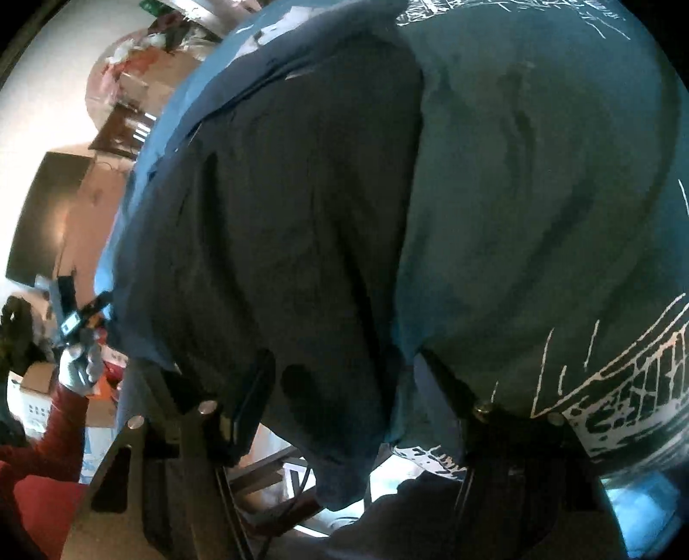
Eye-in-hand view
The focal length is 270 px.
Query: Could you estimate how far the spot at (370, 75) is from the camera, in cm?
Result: Roughly 14.4 cm
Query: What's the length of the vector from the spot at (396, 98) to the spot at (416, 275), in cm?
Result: Roughly 12.1 cm
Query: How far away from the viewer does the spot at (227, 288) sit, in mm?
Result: Roughly 161 mm
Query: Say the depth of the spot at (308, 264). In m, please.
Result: Roughly 0.138 m
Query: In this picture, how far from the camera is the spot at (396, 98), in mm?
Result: Roughly 139 mm
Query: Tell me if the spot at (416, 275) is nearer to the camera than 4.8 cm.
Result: No
